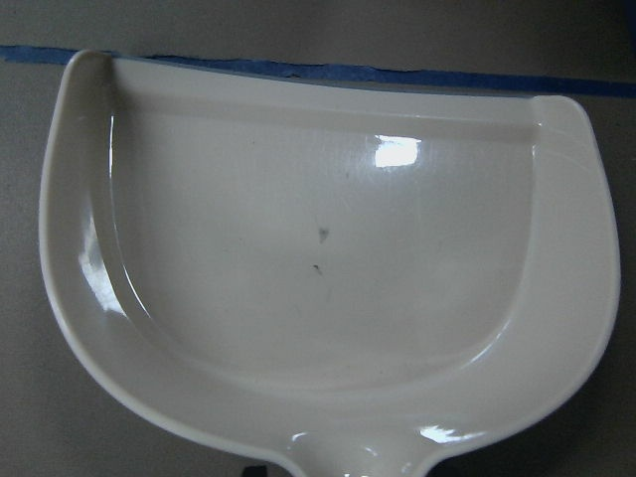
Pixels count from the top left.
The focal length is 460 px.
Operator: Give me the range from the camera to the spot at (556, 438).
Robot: Roughly 20.9cm.
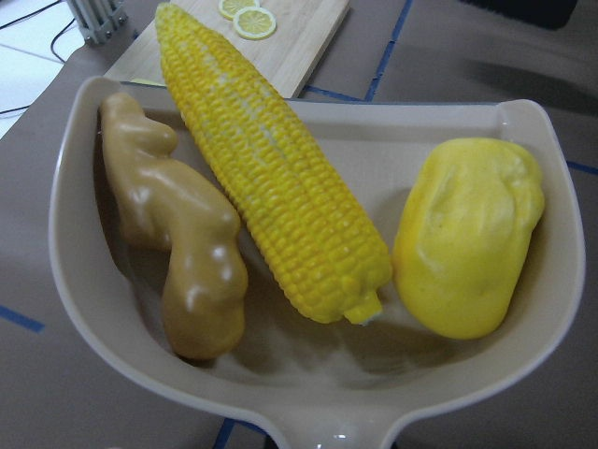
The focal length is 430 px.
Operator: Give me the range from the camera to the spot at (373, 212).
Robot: Roughly 23.0cm.
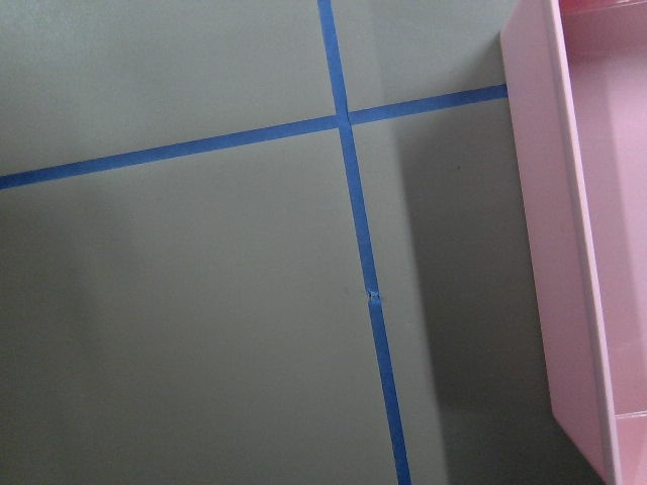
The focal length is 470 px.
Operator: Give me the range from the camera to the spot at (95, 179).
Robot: Roughly 36.4cm.
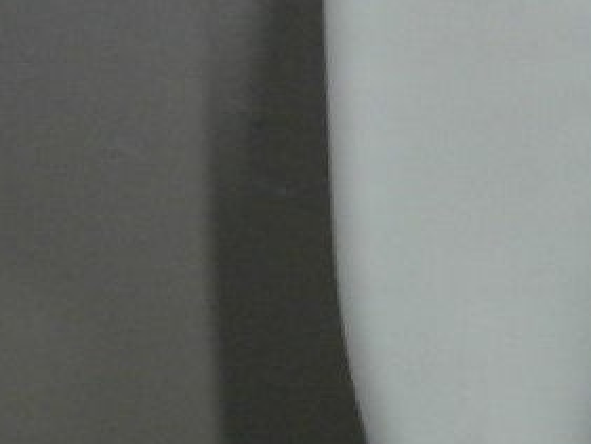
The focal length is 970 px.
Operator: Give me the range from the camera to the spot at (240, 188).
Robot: Roughly 24.5cm.
